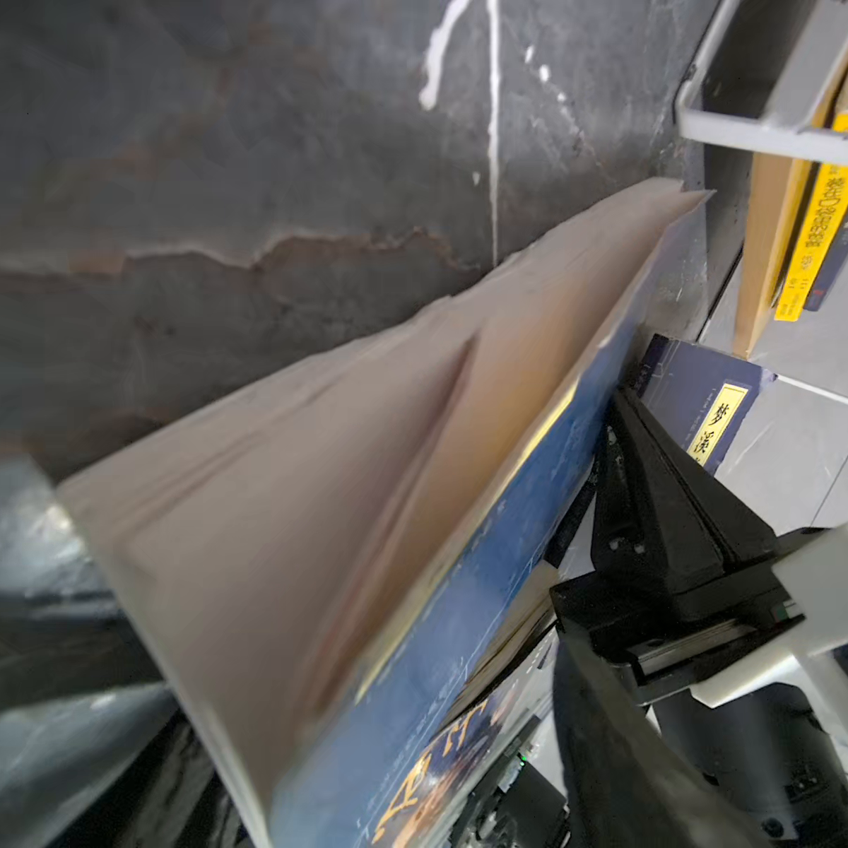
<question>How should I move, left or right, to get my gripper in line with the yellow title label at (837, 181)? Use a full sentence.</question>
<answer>The side of the gripper that the yellow title label at (837, 181) is on is the right.</answer>
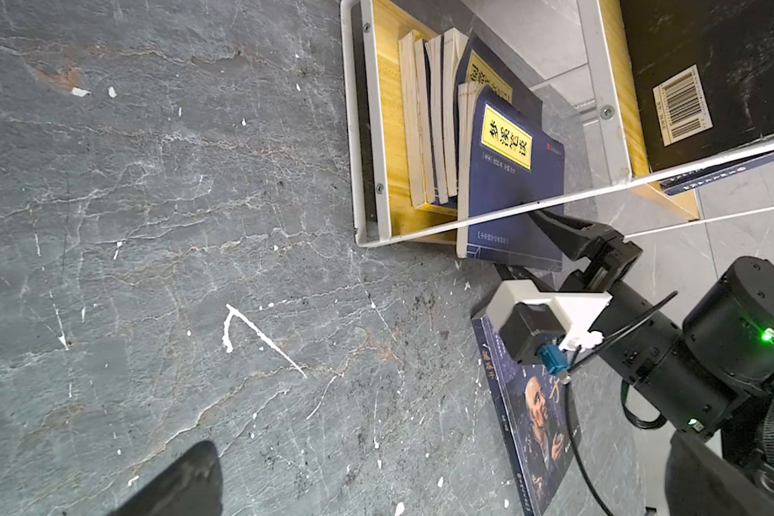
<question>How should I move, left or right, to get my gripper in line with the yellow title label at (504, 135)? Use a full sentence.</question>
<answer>The side of the gripper that the yellow title label at (504, 135) is on is the right.</answer>
